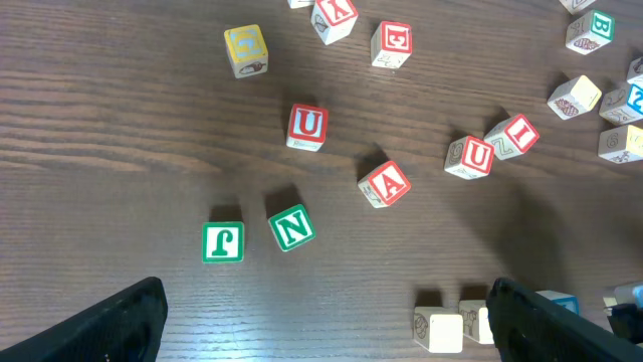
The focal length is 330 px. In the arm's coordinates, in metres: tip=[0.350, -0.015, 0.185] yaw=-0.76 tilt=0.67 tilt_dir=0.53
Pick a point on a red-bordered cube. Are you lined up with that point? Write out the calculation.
Red-bordered cube: pixel (392, 40)
Where the gripper would land if lowered vertically: (274, 259)
Error right in the picture ≈ 0.098 m
Error up in the picture ≈ 0.198 m
Picture right, in the arm's axes = (cos(yaw), sin(yaw)) = (cos(-0.76), sin(-0.76)) = (0.725, -0.689)
Picture up, in the arm's axes = (-sin(yaw), cos(yaw)) = (0.689, 0.725)
Move = error right × picture right + error up × picture up = 0.098 × (0.725, -0.689) + 0.198 × (0.689, 0.725) = (0.207, 0.076) m
Target = tip + move = (0.350, -0.015) + (0.207, 0.076) = (0.557, 0.061) m
Length of the move = √(0.207² + 0.076²) = 0.221 m
Lined up (within 0.02 m)? 0.221 ≥ 0.02, so no
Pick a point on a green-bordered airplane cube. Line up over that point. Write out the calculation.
Green-bordered airplane cube: pixel (291, 225)
Where the gripper would land if lowered vertically: (274, 259)
Error right in the picture ≈ 0.011 m
Error up in the picture ≈ 0.028 m
Picture right, in the arm's axes = (cos(yaw), sin(yaw)) = (cos(-0.76), sin(-0.76)) = (0.725, -0.689)
Picture up, in the arm's axes = (-sin(yaw), cos(yaw)) = (0.689, 0.725)
Move = error right × picture right + error up × picture up = 0.011 × (0.725, -0.689) + 0.028 × (0.689, 0.725) = (0.027, 0.013) m
Target = tip + move = (0.350, -0.015) + (0.027, 0.013) = (0.377, -0.002) m
Length of the move = √(0.027² + 0.013²) = 0.030 m
Already lined up (within 0.02 m)? 0.030 ≥ 0.02, so no
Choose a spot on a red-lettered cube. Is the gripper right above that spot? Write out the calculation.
Red-lettered cube: pixel (385, 185)
Where the gripper would land if lowered vertically: (274, 259)
Error right in the picture ≈ 0.089 m
Error up in the picture ≈ 0.063 m
Picture right, in the arm's axes = (cos(yaw), sin(yaw)) = (cos(-0.76), sin(-0.76)) = (0.725, -0.689)
Picture up, in the arm's axes = (-sin(yaw), cos(yaw)) = (0.689, 0.725)
Move = error right × picture right + error up × picture up = 0.089 × (0.725, -0.689) + 0.063 × (0.689, 0.725) = (0.108, -0.016) m
Target = tip + move = (0.350, -0.015) + (0.108, -0.016) = (0.458, -0.031) m
Length of the move = √(0.108² + (-0.016)²) = 0.109 m
Lined up (within 0.02 m)? 0.109 ≥ 0.02, so no
